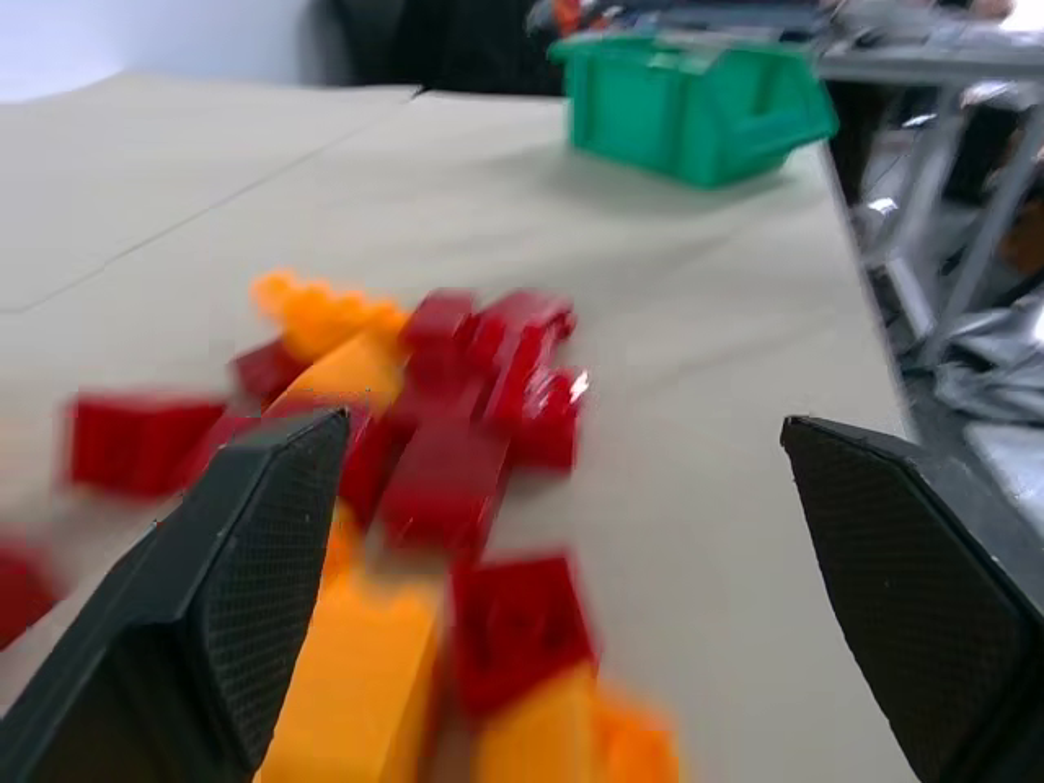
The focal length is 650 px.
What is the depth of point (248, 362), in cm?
22.5
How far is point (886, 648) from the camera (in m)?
0.077
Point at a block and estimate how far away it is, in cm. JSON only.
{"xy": [519, 632], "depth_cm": 13.5}
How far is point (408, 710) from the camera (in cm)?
12.0
